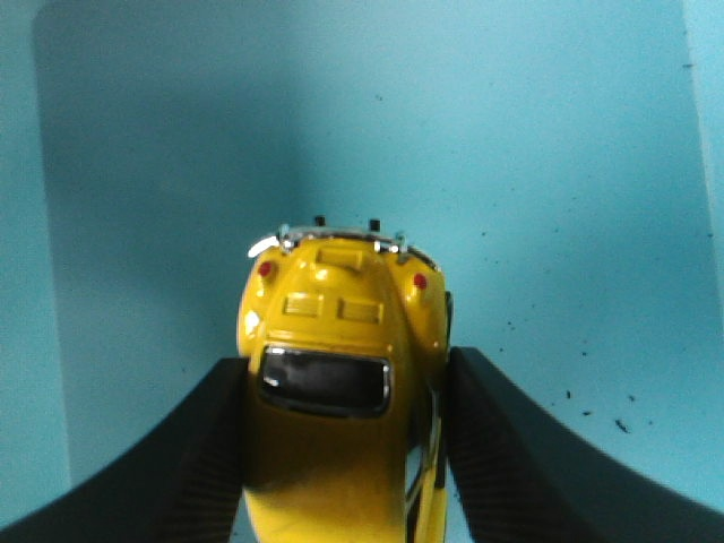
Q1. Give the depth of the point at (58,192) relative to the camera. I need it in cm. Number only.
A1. 20.7

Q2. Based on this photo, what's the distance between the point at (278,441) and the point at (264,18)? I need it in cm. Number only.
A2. 15.5

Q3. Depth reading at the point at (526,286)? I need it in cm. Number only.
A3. 18.8

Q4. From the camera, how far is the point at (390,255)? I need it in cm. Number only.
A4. 10.8

